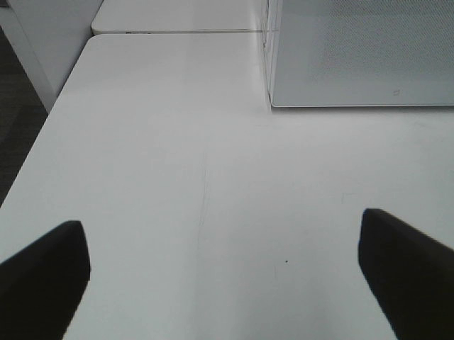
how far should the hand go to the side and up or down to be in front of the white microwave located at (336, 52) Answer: Right 0.152m, up 0.033m
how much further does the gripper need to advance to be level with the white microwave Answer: 0.378m
